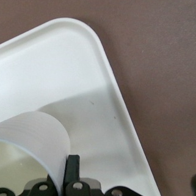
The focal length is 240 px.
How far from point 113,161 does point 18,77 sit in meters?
0.113

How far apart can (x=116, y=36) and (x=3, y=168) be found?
0.138m

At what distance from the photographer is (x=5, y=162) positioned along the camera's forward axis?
18.2cm

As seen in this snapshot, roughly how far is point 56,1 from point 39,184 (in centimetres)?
15.3

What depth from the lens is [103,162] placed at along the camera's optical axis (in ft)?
0.686

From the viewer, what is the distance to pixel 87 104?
8.07 inches

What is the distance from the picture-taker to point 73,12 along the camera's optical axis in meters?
0.200

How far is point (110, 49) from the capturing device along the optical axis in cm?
20.0

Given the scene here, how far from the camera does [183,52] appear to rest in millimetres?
193

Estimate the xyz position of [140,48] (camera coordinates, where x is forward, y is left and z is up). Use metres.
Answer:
(0.197, -0.035, 0.041)

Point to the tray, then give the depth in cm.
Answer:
(37, 68), 20.7 cm

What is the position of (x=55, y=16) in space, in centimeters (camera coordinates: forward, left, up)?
(20.3, 3.7, 7.2)

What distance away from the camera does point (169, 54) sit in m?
0.194

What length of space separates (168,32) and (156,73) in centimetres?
3.5

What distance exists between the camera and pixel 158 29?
0.193 meters
